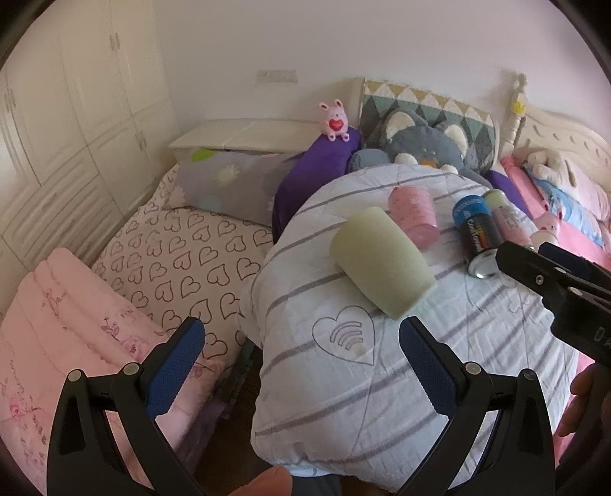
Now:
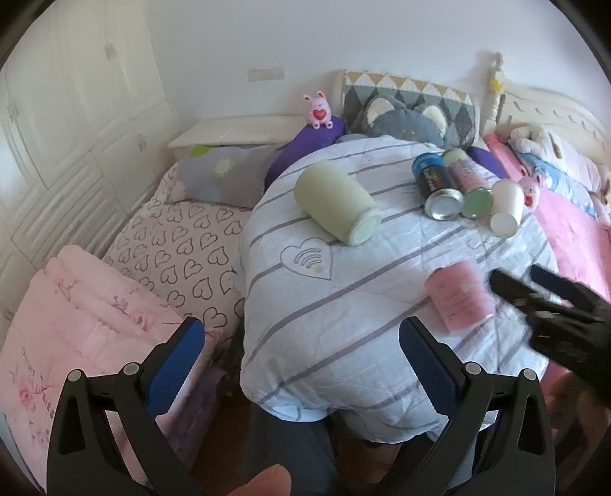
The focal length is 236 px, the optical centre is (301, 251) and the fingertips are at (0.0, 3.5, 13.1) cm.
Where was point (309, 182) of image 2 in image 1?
[353, 238]
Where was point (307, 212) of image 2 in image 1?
[343, 269]
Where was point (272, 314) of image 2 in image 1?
[302, 402]
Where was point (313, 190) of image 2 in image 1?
[358, 249]
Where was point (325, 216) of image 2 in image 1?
[370, 283]
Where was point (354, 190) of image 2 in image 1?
[410, 257]
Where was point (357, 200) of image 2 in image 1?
[415, 273]
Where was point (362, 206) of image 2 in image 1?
[421, 282]
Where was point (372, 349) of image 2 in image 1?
[415, 441]
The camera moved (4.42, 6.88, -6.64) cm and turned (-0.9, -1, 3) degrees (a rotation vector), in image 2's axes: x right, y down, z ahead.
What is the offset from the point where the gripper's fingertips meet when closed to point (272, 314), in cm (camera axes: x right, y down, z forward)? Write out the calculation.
Match in image 1: (302, 402)
Lens distortion: too large to triangulate
Estimated depth ≈ 25.4 cm
Right of the camera ≈ -3.2 cm
Down from the camera ≈ 7.0 cm
From the fingertips = (right, down, depth) − fingertips = (-3.2, 7.0, 25.4) − (0.0, 3.5, 13.1) = (-3.2, 3.5, 12.3) cm
If I closed now, would that point be between the fingertips? no
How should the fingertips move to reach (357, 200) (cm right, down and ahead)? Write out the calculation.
Match in image 1: (415, 273)
Lens distortion: too large to triangulate
Estimated depth ≈ 26.2 cm
Right of the camera ≈ 6.5 cm
Down from the camera ≈ -5.8 cm
From the fingertips = (right, down, depth) − fingertips = (6.5, -5.8, 26.2) − (0.0, 3.5, 13.1) = (6.5, -9.3, 13.1) cm
If I closed now, would that point be between the fingertips? no
